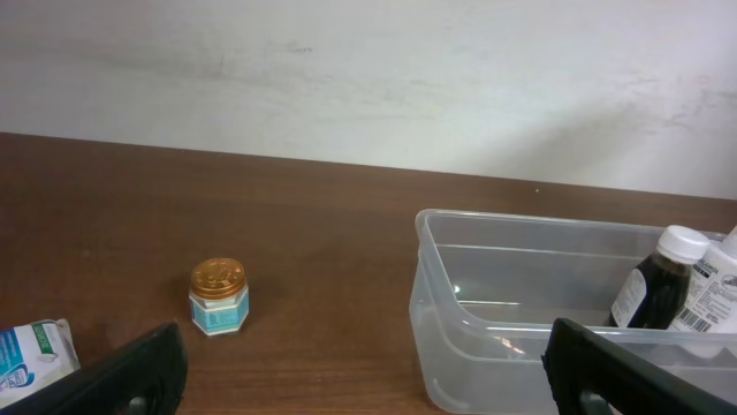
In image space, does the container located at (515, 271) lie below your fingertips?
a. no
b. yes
a
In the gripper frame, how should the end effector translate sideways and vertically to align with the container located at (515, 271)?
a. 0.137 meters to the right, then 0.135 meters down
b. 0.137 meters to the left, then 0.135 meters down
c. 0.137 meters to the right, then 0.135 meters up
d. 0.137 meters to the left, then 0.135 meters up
a
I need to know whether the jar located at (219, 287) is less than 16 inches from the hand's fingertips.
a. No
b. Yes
b
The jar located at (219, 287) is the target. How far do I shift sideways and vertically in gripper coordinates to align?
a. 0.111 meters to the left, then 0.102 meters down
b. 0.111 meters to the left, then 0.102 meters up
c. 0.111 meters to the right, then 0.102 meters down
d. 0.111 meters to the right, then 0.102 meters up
a
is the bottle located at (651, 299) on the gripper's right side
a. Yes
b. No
a
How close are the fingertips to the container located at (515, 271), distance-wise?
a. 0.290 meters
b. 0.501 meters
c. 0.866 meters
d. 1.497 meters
a
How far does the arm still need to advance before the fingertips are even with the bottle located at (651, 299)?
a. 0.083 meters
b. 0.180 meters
b
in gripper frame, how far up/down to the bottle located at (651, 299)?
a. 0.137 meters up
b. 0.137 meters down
b
